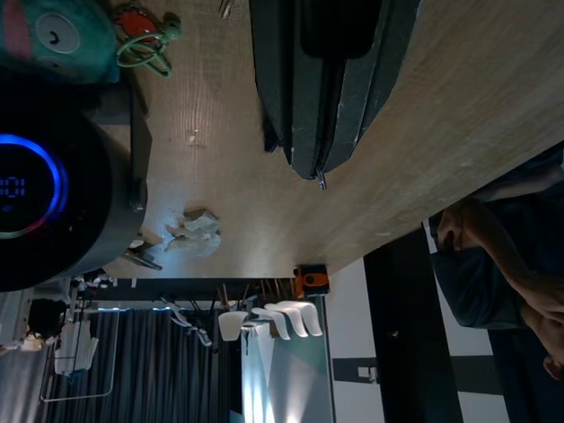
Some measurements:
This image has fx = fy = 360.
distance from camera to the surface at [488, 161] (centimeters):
47.7
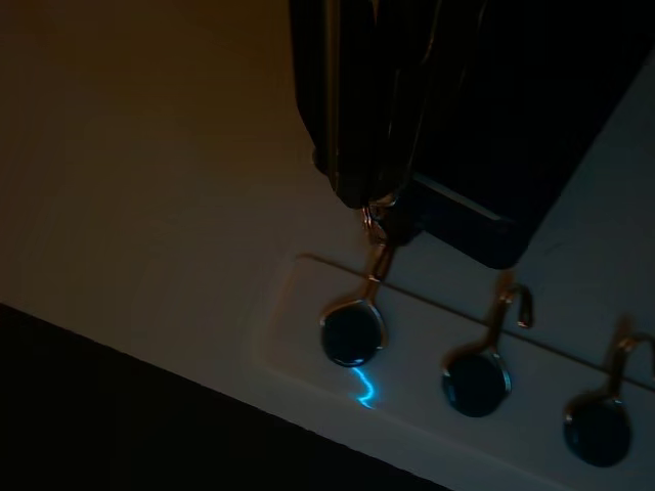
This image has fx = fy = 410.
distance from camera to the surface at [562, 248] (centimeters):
13.1
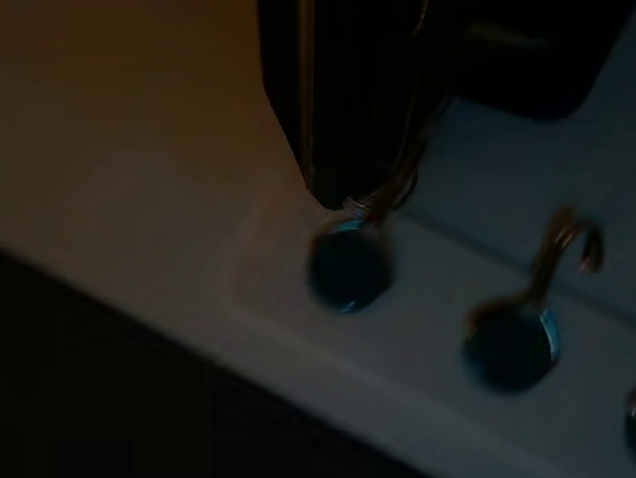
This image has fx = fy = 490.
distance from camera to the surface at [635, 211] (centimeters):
11.6
